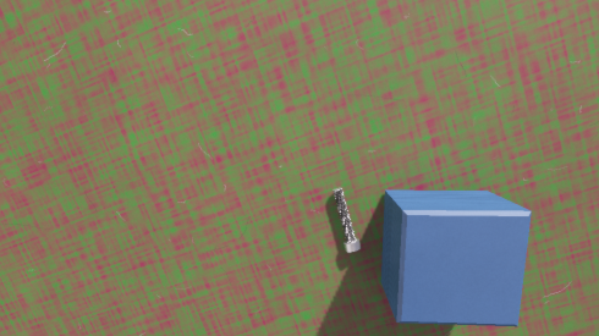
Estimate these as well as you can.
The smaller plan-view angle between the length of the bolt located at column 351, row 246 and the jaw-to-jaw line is 74°.
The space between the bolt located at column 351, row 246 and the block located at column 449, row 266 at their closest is 1 centimeter.
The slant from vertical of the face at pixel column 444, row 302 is 90°.
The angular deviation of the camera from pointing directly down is 7°.
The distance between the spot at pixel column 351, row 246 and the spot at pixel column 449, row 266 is 4 centimeters.
